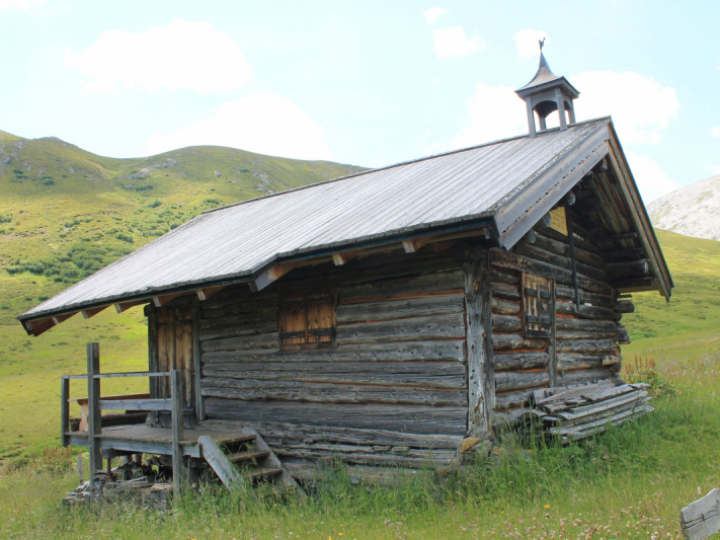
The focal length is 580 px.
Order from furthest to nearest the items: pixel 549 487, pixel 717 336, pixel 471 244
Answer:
pixel 717 336
pixel 471 244
pixel 549 487

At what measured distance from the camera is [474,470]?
277 inches

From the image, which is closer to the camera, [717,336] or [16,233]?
[717,336]

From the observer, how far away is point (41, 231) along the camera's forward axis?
66.7 metres

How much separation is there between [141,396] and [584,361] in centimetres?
893

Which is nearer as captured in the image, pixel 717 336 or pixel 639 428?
pixel 639 428

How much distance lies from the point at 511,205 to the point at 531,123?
5.79 meters

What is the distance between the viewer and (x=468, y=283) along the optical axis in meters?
7.66

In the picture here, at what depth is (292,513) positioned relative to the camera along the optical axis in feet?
24.6

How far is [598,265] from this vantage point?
12.3 metres

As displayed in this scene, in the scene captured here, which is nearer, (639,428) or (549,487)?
(549,487)

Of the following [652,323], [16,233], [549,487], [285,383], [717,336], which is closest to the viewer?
[549,487]

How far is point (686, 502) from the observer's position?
5.44 meters

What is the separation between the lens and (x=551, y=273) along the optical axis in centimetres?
996

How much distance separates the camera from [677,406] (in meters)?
10.5

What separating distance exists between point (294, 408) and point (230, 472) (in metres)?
1.50

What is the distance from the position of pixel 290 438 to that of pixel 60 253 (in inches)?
2288

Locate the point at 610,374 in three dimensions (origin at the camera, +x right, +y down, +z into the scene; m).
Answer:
(5.40, 2.25, 12.46)

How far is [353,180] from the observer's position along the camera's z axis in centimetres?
1407

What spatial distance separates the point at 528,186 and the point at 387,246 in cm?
196

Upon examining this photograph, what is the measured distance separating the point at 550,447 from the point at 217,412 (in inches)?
230

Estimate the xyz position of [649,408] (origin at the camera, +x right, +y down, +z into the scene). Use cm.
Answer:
(493, 236, 981)

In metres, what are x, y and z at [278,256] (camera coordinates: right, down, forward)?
(-1.12, -0.18, 8.04)
